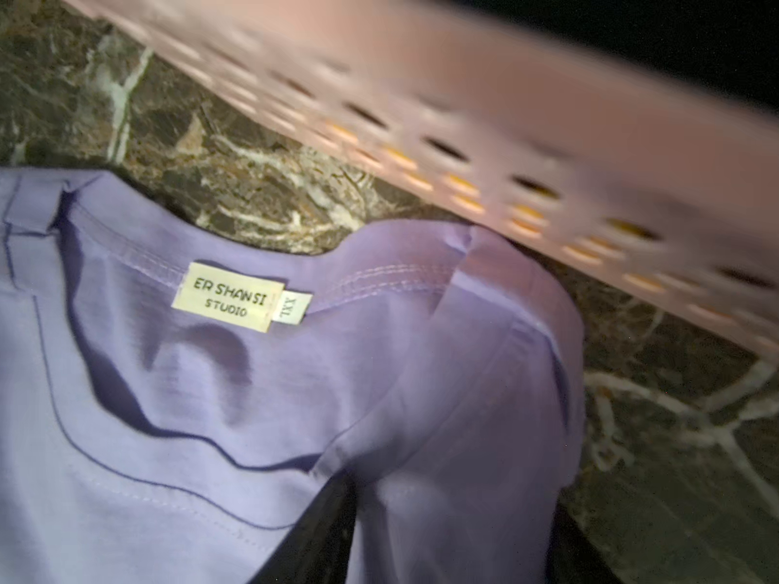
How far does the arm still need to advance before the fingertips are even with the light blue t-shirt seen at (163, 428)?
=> 1.6cm
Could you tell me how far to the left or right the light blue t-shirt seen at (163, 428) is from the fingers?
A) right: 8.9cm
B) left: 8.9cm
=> B) left: 8.9cm
